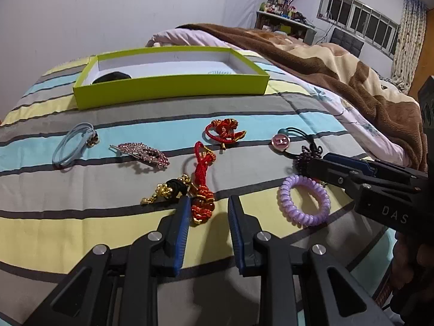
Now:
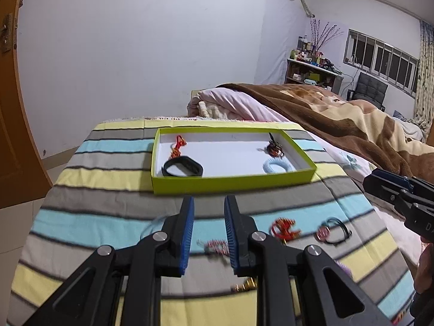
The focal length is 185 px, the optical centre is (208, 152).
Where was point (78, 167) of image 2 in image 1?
[20, 107]
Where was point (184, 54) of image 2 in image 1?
[144, 6]
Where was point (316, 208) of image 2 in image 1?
[271, 117]
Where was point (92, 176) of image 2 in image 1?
[29, 110]
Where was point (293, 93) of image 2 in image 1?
[256, 34]
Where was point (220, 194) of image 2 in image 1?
[150, 101]
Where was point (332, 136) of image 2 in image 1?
[299, 73]
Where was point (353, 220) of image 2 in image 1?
[322, 136]
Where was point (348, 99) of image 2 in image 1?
hidden
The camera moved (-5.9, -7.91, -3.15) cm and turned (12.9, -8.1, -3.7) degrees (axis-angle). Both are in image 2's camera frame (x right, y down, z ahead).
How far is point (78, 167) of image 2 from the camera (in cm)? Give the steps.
Match in image 1: (20, 107)
Lens distortion: too large to triangulate
Depth ≈ 27.8 cm
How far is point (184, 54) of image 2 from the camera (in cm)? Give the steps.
Match in image 1: (144, 6)
Lens distortion: too large to triangulate
Depth ≈ 125.4 cm
